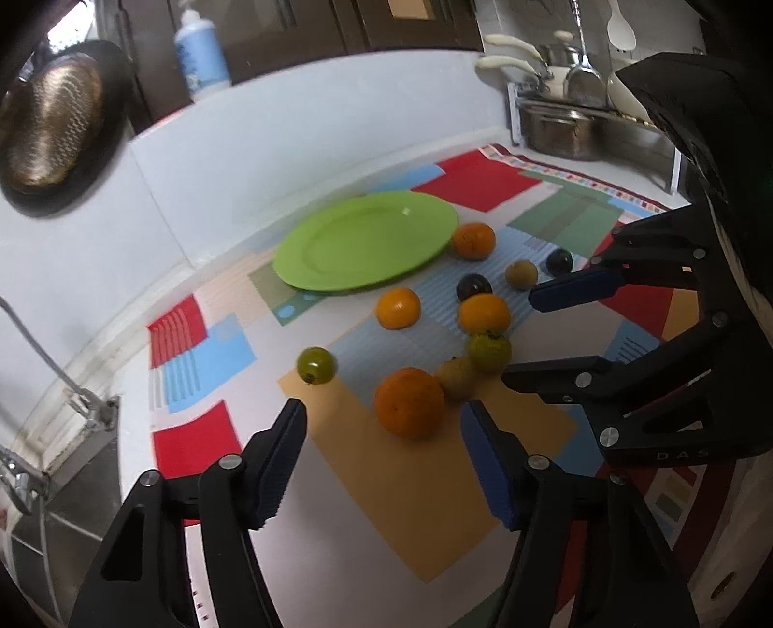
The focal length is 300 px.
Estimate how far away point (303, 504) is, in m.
0.15
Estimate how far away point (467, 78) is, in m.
0.43
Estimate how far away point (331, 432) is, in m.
0.18
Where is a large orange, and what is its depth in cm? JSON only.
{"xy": [409, 401], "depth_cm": 15.2}
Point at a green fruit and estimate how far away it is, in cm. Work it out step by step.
Position in the image: (488, 349)
Edge pixels: (485, 332), (493, 375)
Size in pixels = sqrt((493 - 485)^2 + (375 - 332)^2) = 44 px
Real size: about 2.8 cm
Distance = focal length * real size / size in pixels = 300 * 2.8 / 44 = 19.1 cm
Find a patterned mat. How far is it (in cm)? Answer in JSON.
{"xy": [425, 492], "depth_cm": 14.5}
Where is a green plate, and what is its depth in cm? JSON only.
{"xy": [366, 241], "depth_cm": 34.2}
